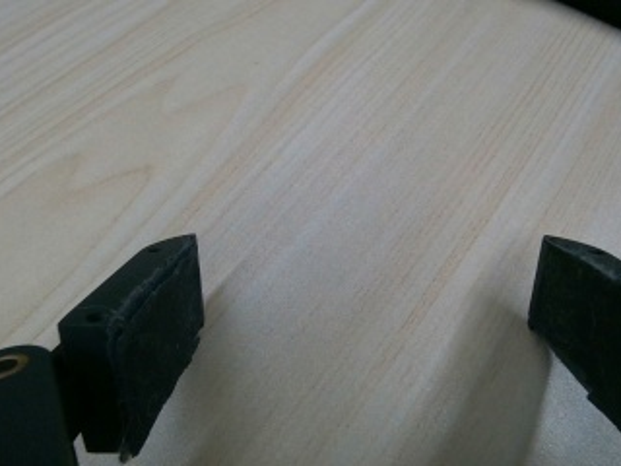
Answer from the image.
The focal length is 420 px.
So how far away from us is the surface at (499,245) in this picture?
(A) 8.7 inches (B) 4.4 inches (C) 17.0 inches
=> B
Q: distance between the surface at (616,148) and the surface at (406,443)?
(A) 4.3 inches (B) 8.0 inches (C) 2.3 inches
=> A
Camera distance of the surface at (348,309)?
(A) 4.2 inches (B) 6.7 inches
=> A
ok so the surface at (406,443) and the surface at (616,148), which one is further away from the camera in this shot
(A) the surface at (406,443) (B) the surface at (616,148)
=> B
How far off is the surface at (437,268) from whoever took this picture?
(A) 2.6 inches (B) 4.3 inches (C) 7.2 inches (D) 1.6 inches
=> B
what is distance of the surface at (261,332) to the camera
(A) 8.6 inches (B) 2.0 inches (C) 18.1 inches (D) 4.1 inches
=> D
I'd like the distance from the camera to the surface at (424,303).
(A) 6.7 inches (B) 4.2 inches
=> B
